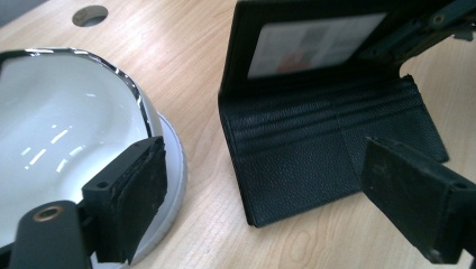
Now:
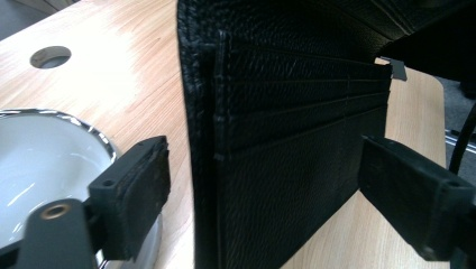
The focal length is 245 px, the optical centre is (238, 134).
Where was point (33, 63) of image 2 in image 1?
[75, 22]
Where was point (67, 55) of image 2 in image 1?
[105, 15]
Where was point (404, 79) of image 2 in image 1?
[469, 38]
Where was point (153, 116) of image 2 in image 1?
[183, 73]
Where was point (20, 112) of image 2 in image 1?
[55, 52]
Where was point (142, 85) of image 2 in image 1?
[173, 43]
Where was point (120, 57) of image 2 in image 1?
[154, 16]
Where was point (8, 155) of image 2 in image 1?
[49, 96]
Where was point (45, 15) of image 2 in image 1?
out of view
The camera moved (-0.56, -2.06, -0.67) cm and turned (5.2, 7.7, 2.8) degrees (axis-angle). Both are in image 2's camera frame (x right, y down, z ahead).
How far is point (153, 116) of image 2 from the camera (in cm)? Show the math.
In image 1: (183, 73)
Lens distortion: small
With the camera's turn undone = (183, 73) rotated by (-5.2, -7.7, -2.8) degrees = (146, 98)
Parallax in y = 98 − 116 = -18 px
Pixels from centre = 98 − 134 = -36 px
Depth = (focal length × move down − pixels from centre × move ahead) ÷ parallax = (245 × (-2.06) − (-36) × (-0.67)) ÷ (-18) = (-504.7 − 24.12) ÷ (-18) = -528.82 ÷ (-18) = 29.4 cm
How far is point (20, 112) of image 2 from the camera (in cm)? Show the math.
In image 1: (55, 52)
Lens distortion: small
With the camera's turn undone = (55, 52) rotated by (-5.2, -7.7, -2.8) degrees = (0, 78)
Parallax in y = 78 − 112 = -34 px
Pixels from centre = 78 − 134 = -56 px
Depth = (focal length × move down − pixels from centre × move ahead) ÷ parallax = (245 × (-2.06) − (-56) × (-0.67)) ÷ (-34) = (-504.7 − 37.52) ÷ (-34) = -542.22 ÷ (-34) = 15.9 cm
